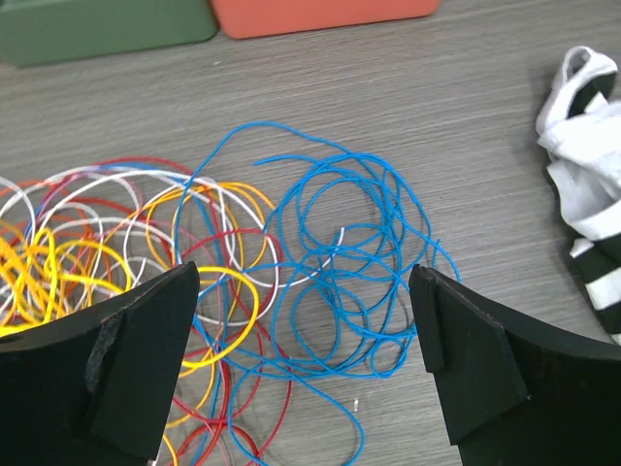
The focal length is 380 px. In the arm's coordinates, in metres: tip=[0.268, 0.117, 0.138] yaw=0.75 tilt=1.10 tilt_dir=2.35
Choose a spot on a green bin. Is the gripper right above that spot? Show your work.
Green bin: at (42, 31)
Where the gripper would land: (318, 296)
Gap right in the image ≈ -0.199 m
Gap up in the image ≈ 0.185 m
Image right, in the arm's axes = (cos(yaw), sin(yaw)) = (cos(0.75), sin(0.75)) = (0.732, 0.682)
Image up, in the arm's axes = (-sin(yaw), cos(yaw)) = (-0.682, 0.732)
Move = gap right · image right + gap up · image up = -0.199 · (0.732, 0.682) + 0.185 · (-0.682, 0.732) = (-0.272, 0.000) m
Target = tip + move = (0.268, 0.117) + (-0.272, 0.000) = (-0.004, 0.117) m
Distance to move = √((-0.272)² + 0.000²) = 0.272 m
Lined up (within 0.02 m)? 0.272 ≥ 0.02, so no
